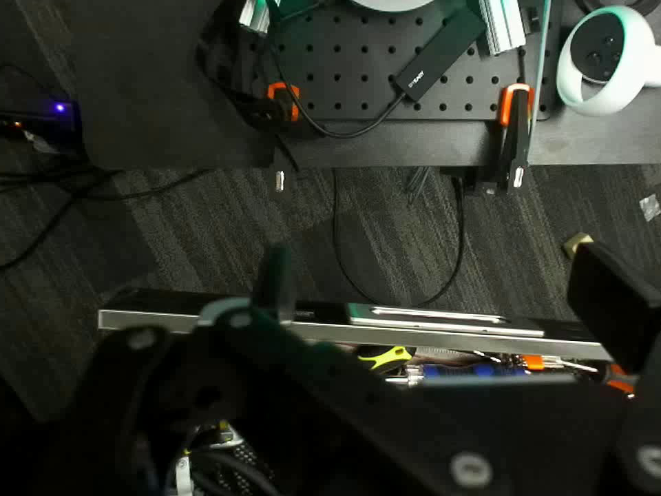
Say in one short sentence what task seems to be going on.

The task isn't clear, but the gripper is over an open drawer of tools, so it may be about to reach in or close it.

Checking: how far is the surface at [486, 156] from my camera right now?

20.6 inches

Is the spot @ [385, 140] in excess of 15 inches from the lens? Return a boolean.

True

checking depth order, the surface at [298, 99] or the surface at [89, 326] nearer the camera?

The surface at [298, 99]

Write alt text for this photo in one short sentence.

A view from above of a dark workbench with clamps and cables, a white and black controller, and an open drawer of tools over a grey carpet.

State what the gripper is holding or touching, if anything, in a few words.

Nothing that can be seen

What's the distance from my viewpoint to the surface at [272, 135]?

20.6 inches

